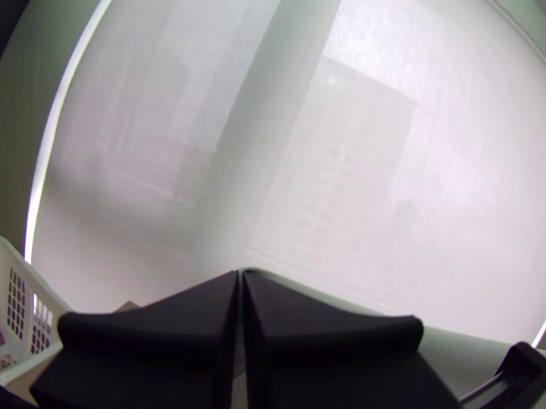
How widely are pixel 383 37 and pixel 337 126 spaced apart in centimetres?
25.4

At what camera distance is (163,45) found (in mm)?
476

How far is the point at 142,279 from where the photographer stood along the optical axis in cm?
53.5

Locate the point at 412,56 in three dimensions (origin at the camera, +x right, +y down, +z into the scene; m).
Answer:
(0.329, -0.331, 0.463)

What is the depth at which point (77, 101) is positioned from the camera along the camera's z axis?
0.493 meters

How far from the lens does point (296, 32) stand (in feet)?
1.533

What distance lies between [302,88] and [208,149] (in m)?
0.224

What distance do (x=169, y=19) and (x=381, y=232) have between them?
2.218ft

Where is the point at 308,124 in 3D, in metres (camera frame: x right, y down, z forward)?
(0.071, -0.155, 0.493)

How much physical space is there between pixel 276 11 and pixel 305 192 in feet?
1.329

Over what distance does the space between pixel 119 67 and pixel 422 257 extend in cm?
83.3

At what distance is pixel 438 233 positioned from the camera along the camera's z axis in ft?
1.672

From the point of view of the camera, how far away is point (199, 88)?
0.487 meters

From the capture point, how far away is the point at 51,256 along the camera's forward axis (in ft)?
1.759

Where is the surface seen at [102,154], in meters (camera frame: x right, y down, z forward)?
(-0.390, -0.119, 0.506)

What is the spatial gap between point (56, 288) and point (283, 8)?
96.1cm

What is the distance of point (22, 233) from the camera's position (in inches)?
20.76

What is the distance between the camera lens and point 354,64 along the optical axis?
18.61 inches
